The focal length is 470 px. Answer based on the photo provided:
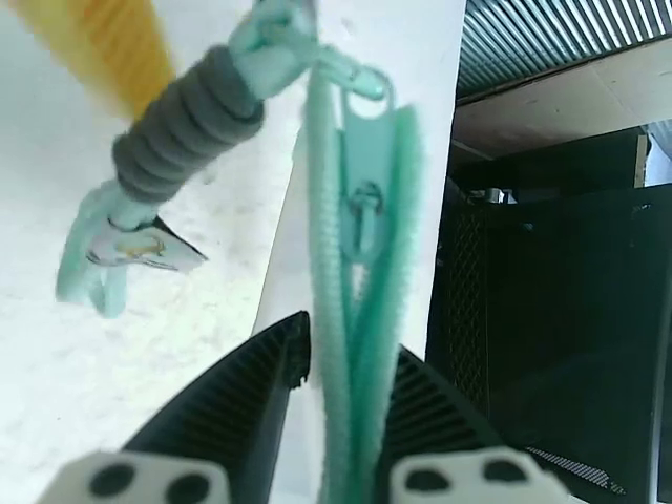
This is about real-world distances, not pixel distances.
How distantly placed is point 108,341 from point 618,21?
0.971 m

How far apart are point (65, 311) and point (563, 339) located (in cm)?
62.3

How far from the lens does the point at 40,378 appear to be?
0.279m

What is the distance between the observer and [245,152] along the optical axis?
0.371 meters

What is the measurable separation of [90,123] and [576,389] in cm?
65.5

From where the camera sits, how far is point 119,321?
0.310 m

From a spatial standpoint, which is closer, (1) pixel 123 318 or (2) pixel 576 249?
(1) pixel 123 318

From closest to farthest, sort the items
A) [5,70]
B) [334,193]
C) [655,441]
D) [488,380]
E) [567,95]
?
[334,193] → [5,70] → [655,441] → [488,380] → [567,95]

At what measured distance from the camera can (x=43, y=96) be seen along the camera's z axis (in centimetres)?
27.2

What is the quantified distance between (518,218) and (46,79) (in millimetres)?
664

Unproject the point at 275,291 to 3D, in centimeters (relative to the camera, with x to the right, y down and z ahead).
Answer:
(-6.0, 3.3, 39.8)

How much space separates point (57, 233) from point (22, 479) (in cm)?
14.5

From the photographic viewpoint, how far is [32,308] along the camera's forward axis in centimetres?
27.4

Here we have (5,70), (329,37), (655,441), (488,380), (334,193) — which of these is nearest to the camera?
(334,193)

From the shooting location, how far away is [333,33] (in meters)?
0.432

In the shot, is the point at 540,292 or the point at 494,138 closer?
the point at 540,292

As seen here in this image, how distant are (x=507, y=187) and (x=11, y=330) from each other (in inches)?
57.23

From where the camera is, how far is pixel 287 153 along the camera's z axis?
0.402 meters

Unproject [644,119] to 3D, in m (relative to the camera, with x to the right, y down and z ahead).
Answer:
(0.726, -0.326, 1.161)

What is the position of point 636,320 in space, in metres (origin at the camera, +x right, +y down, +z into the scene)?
(0.372, 0.088, 0.611)

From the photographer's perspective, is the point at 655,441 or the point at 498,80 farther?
the point at 498,80

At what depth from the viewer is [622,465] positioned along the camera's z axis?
60.5cm

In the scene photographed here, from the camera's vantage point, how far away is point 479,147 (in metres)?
1.345
